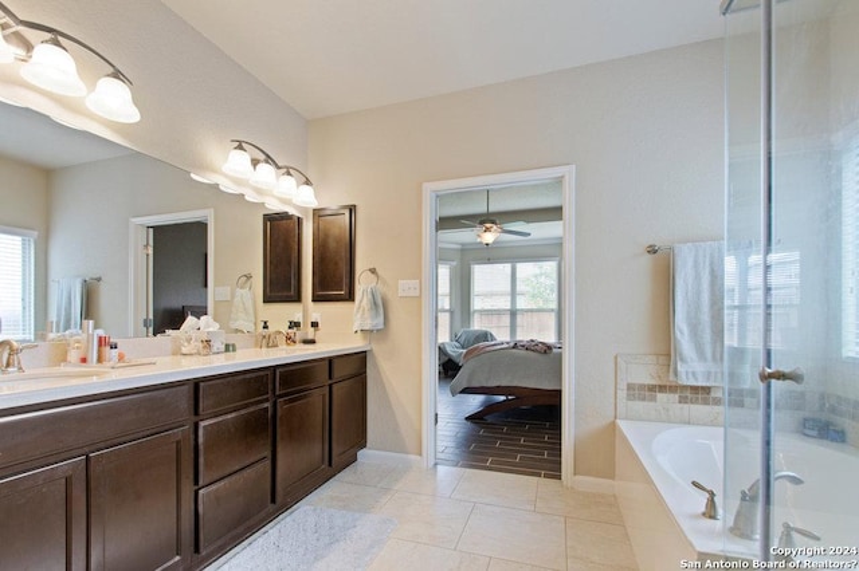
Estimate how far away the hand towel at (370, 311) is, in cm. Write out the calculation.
Edge pixels: (369, 284), (368, 331)
Physical span ≈ 34.3 cm
Span in pixels = √((369 - 368)² + (331 - 284)²) = 47 px
Focal length ≈ 370 px
Distance from the camera = focal length · physical span / span in pixels = 370 · 34.3 / 47 = 270.0 cm
